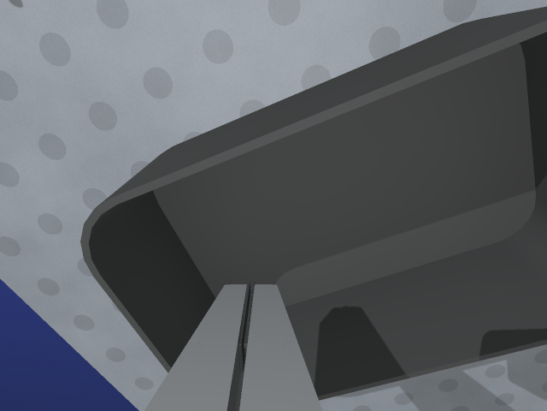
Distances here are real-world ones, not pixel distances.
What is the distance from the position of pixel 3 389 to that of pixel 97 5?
1.535 metres

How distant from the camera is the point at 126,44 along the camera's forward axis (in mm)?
128

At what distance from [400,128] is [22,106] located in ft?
0.529

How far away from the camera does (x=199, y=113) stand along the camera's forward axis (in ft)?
0.454

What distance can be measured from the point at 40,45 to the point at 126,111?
39mm

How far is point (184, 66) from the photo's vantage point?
0.131 meters

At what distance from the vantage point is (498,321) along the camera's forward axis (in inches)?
4.87

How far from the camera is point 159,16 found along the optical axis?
124mm

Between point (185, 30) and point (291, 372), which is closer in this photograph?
point (291, 372)

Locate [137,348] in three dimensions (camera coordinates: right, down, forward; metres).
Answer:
(-0.083, 0.087, 0.198)

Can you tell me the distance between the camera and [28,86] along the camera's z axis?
135mm

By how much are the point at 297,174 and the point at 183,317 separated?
0.080m

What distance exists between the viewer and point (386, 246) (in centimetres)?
16.1

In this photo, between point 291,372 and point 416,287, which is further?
point 416,287

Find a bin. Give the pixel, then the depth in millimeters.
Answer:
(356, 213), 154 millimeters

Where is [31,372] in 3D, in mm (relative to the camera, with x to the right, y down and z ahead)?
(-829, 572, 1107)

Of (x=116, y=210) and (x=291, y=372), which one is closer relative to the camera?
(x=291, y=372)

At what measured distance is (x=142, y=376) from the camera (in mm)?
208
